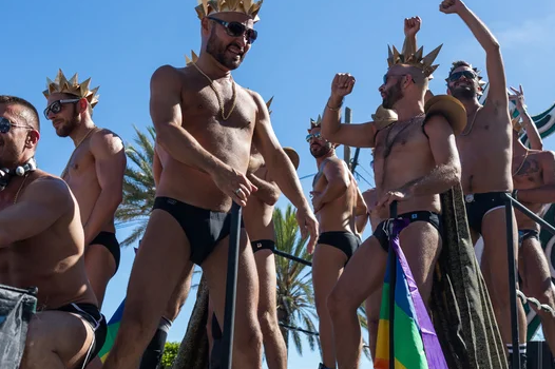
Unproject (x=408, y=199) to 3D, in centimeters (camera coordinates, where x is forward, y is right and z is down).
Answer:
(569, 87, 10)

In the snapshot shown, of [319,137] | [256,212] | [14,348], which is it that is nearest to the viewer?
[14,348]

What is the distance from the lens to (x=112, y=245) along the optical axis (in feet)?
19.9

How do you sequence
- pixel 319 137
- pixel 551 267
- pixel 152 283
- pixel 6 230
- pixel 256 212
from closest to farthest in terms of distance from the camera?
1. pixel 6 230
2. pixel 152 283
3. pixel 256 212
4. pixel 319 137
5. pixel 551 267

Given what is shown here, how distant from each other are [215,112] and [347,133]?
5.43 feet

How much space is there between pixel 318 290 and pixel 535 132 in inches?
159

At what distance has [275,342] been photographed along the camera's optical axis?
6.42 meters

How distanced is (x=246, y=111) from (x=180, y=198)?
0.71 m

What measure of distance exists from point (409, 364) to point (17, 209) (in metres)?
2.33

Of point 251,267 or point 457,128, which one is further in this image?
point 457,128

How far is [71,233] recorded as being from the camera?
393 cm

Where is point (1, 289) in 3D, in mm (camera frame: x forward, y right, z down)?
(2870, -923, 351)

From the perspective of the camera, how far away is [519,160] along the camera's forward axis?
28.0 ft

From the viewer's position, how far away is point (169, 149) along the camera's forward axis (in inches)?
177

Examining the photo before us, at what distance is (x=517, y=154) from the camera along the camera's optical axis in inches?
339

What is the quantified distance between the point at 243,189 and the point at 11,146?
1114mm

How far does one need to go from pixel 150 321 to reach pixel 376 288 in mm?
1714

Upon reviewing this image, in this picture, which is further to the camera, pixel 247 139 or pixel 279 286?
pixel 279 286

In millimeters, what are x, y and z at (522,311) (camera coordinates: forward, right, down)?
(7073, 2018, 1046)

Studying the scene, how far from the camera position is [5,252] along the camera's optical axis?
3.87 metres

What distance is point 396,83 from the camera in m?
6.28

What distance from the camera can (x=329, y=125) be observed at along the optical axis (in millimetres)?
6379
